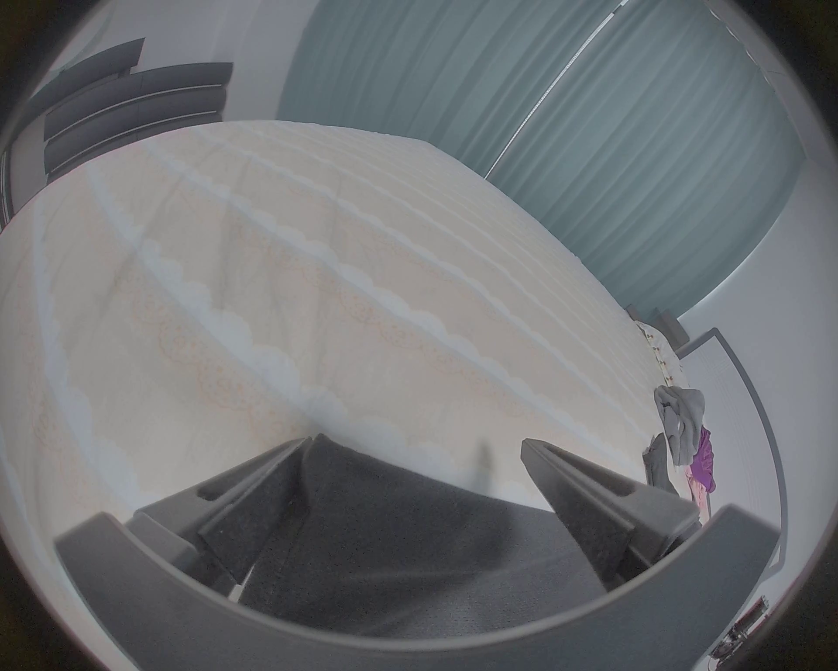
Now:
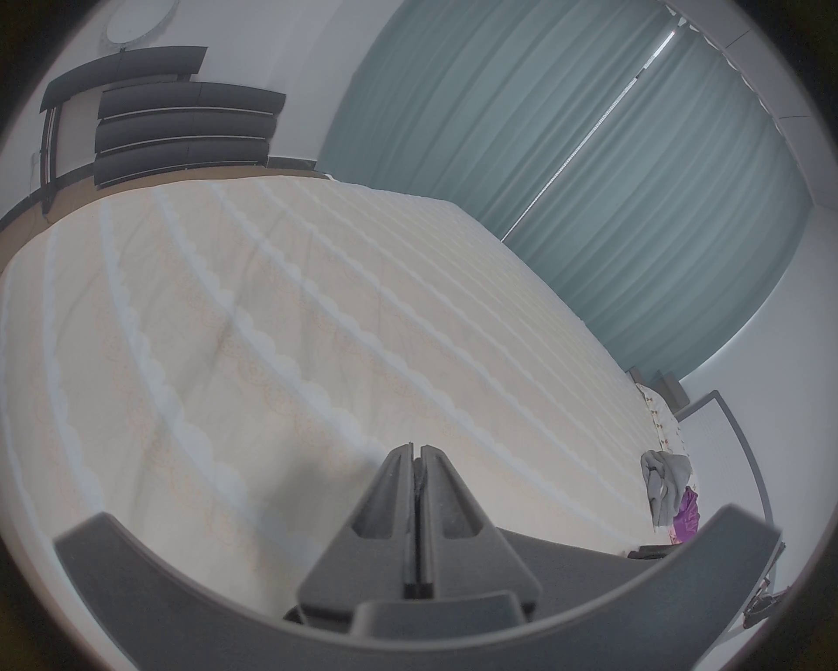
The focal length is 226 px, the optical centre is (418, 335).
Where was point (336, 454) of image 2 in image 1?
[260, 413]
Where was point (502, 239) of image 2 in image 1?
[484, 176]
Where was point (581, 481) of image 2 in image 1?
[608, 421]
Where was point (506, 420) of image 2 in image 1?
[518, 350]
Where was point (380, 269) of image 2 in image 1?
[337, 185]
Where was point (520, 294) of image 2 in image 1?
[510, 223]
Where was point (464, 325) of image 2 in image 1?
[450, 241]
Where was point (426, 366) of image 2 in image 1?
[402, 283]
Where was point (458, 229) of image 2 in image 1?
[434, 161]
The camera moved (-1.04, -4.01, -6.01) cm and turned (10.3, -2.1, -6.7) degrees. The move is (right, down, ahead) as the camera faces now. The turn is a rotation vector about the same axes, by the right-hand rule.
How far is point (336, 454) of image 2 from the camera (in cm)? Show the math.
In image 1: (260, 413)
Lens distortion: too large to triangulate
Estimated depth ≈ 13.1 cm
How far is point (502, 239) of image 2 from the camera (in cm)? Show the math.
In image 1: (484, 176)
Lens distortion: too large to triangulate
Estimated depth ≈ 129.0 cm
